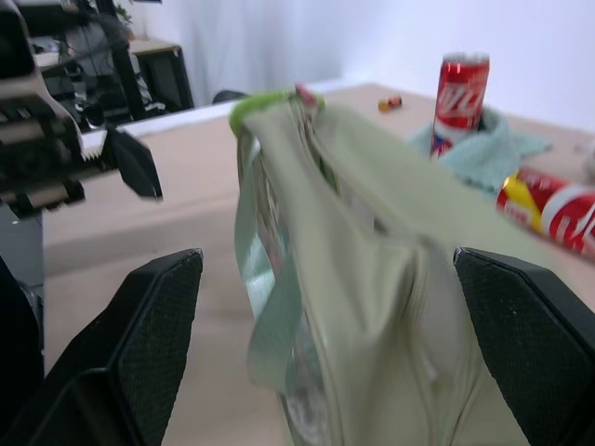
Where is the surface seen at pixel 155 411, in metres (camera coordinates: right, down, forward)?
(-0.026, 0.036, 0.068)

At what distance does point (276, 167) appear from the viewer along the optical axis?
0.564ft

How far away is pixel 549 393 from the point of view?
0.065m

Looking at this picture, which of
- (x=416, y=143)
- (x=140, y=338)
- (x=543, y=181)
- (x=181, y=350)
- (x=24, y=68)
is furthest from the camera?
(x=416, y=143)

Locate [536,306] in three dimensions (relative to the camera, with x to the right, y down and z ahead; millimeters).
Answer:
(47, 16, 69)

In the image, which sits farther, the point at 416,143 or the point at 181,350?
the point at 416,143

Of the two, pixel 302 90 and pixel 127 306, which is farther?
pixel 302 90

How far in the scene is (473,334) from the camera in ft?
0.346

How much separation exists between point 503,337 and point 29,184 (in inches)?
9.89

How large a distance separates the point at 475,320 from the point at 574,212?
0.303 metres

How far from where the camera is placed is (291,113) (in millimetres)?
198

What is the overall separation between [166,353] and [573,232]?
1.197ft

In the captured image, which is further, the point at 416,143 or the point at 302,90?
the point at 416,143

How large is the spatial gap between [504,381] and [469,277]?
0.026 metres

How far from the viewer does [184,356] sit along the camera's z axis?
8.7 cm

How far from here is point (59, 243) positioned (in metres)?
0.404

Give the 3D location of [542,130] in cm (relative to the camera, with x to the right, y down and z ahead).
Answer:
(39.8, -14.8, 57.4)

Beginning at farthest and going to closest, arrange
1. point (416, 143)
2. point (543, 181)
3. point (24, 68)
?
point (416, 143)
point (543, 181)
point (24, 68)

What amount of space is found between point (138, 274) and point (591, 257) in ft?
1.221

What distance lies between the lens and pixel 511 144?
0.450 m

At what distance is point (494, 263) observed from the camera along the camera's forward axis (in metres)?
0.085

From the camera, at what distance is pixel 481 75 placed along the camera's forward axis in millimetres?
433
